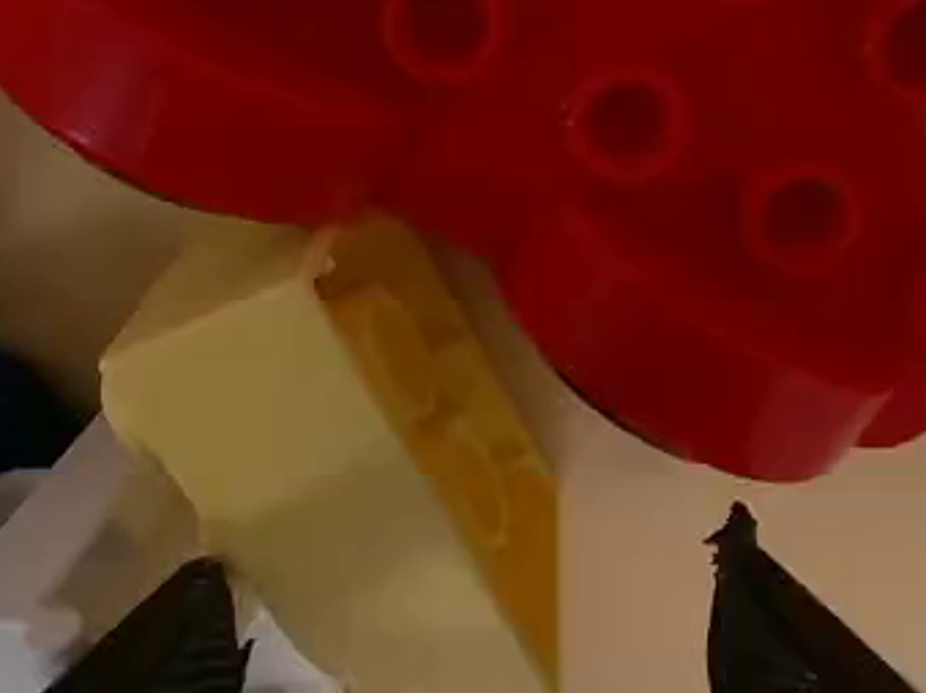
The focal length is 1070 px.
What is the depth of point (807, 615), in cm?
7.8
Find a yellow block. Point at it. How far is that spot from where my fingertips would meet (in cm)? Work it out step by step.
Where the fingertips would meet: pixel (474, 609), depth ≈ 9.5 cm
Yellow block: pixel (301, 375), depth ≈ 8.5 cm
Ahead = object depth - fingertip depth = 8.5 - 9.5 = -1.0 cm
Right of the fingertips ≈ -1.4 cm
Down from the fingertips ≈ -2.2 cm
Total distance = √(ahead² + right² + down²) = √((-1.0)² + (-1.4)² + (-2.2)²) = 2.8 cm
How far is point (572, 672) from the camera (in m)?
0.139
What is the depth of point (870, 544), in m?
0.128
